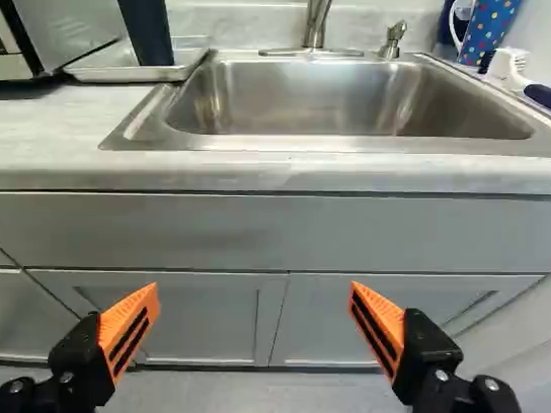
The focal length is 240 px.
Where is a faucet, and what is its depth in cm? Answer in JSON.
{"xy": [317, 13], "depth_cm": 58.9}
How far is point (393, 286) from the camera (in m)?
0.426
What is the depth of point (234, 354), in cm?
77.9
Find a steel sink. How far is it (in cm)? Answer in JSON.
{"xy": [323, 98], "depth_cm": 62.0}
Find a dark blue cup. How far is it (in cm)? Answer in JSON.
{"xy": [143, 21], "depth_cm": 42.7}
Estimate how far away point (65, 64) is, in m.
0.419
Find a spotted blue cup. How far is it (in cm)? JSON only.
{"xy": [489, 25], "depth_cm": 48.8}
